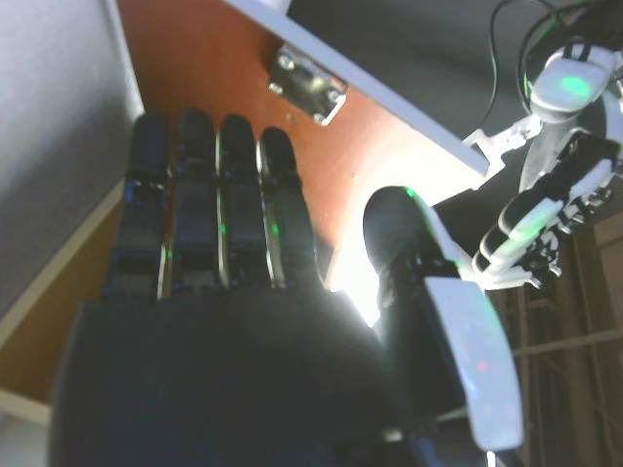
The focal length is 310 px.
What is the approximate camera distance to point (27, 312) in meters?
0.253

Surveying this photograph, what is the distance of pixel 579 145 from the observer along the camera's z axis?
0.611 ft

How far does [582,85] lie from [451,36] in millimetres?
556

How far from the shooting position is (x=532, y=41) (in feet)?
1.068

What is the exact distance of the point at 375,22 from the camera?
0.644 m

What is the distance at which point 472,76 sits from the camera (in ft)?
2.115

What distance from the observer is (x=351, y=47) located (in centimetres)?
68.9

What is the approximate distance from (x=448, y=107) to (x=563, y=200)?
0.625m

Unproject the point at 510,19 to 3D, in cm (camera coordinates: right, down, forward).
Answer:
(36.5, -39.6, 56.2)

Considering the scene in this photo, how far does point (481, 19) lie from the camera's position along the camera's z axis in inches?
22.69

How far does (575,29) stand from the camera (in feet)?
0.954

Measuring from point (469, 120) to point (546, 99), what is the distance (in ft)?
2.007

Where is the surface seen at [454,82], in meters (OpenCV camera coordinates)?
(0.304, -0.323, 0.666)

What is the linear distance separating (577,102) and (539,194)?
0.055 m

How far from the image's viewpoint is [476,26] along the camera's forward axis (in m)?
0.587

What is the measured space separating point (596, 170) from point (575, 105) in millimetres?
41

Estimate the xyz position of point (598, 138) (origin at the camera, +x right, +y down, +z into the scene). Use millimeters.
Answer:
(179, -60, 186)
